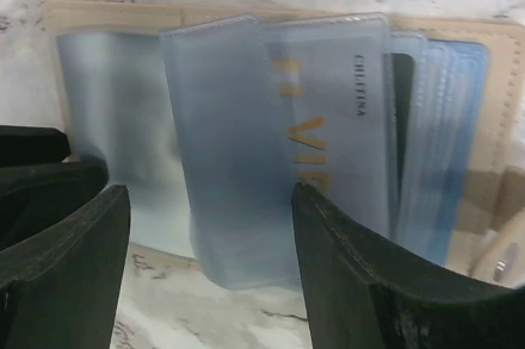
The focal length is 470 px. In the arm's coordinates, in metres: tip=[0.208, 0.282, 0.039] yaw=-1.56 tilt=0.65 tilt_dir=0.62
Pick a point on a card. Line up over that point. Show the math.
Card: pixel (315, 132)
Spot straight below the gripper: (223, 182)
Error right in the picture ≈ 0.029 m
Error up in the picture ≈ 0.021 m
Picture right, in the arm's axes = (cos(yaw), sin(yaw)) = (cos(-1.56), sin(-1.56)) = (0.011, -1.000)
Picture up, in the arm's axes = (-sin(yaw), cos(yaw)) = (1.000, 0.011)
Move = error right · picture right + error up · picture up = 0.029 · (0.011, -1.000) + 0.021 · (1.000, 0.011) = (0.021, -0.029) m
Goal = tip + move = (0.208, 0.282) + (0.021, -0.029) = (0.229, 0.253) m
Distance to move = √(0.021² + (-0.029)²) = 0.036 m
Lined up before the move (within 0.02 m)? 0.036 ≥ 0.02, so no
